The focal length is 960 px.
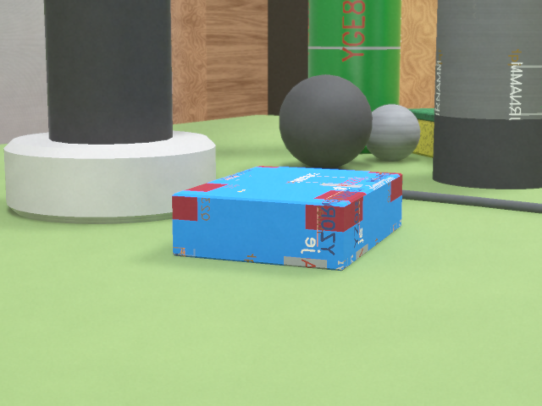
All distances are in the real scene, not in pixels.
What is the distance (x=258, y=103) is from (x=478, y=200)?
2825mm

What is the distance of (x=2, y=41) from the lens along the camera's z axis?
98.8cm

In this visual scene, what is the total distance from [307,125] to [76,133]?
187 millimetres

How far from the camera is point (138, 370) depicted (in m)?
0.250

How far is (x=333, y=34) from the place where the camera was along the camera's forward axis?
0.704m

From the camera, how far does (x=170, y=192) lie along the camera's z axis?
0.453m

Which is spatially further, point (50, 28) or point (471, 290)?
point (50, 28)

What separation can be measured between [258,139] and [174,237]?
0.455 m

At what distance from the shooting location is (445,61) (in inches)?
22.15

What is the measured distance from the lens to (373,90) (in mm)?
707

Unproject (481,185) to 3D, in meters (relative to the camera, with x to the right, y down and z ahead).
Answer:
(0.121, -0.010, 0.554)

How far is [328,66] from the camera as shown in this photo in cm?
71.0

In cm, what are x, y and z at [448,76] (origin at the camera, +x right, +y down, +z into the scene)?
(10.3, -7.4, 56.0)

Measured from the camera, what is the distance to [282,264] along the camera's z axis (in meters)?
0.364

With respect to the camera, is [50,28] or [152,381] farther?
[50,28]

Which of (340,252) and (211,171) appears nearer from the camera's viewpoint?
(340,252)

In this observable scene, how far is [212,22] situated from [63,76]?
2.626 metres

